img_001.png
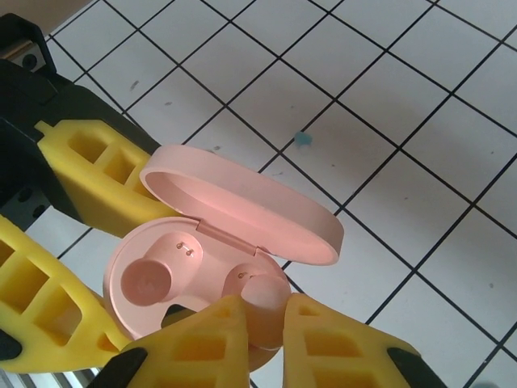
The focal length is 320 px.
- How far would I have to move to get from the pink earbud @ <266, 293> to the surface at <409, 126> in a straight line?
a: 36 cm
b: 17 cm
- a
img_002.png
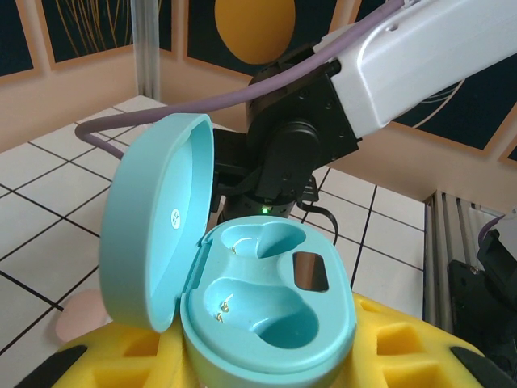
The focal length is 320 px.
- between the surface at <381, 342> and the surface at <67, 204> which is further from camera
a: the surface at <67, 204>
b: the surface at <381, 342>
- a
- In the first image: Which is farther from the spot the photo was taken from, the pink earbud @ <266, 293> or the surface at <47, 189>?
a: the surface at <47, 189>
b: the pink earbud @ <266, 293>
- a
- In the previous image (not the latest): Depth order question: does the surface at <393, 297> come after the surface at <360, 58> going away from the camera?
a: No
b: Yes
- a
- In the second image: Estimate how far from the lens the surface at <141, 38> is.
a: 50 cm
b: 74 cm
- b
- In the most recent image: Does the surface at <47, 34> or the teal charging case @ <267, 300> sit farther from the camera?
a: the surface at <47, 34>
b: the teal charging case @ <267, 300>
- a
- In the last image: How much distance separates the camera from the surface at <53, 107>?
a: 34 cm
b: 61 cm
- b
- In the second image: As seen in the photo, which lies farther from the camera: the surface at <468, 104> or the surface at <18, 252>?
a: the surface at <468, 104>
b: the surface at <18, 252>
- a
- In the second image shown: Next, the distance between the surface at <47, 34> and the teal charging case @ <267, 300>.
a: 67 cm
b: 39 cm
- a
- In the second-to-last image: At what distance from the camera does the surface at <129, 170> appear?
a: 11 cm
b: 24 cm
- a
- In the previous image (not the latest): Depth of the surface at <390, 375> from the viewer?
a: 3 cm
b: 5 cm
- b
